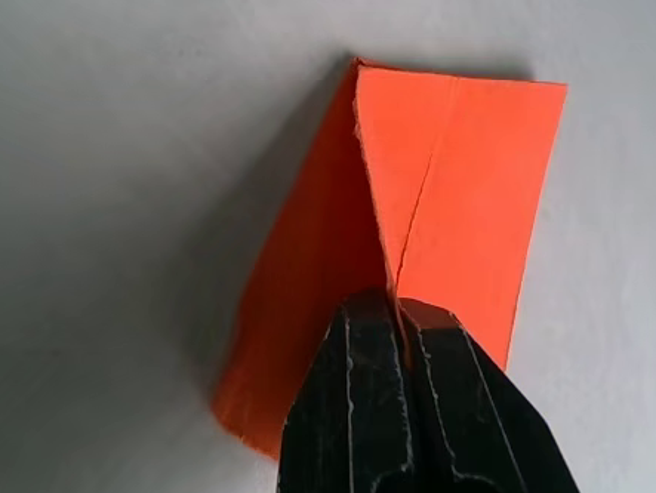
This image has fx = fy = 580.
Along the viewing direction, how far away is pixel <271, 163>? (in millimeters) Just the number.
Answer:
103
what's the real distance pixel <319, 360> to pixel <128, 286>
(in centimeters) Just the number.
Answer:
2.9
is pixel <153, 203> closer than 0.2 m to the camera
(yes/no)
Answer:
yes
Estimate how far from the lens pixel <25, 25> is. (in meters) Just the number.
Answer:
0.076
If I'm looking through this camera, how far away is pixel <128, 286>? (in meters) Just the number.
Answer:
0.083
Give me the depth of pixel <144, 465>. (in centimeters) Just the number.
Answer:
8.2
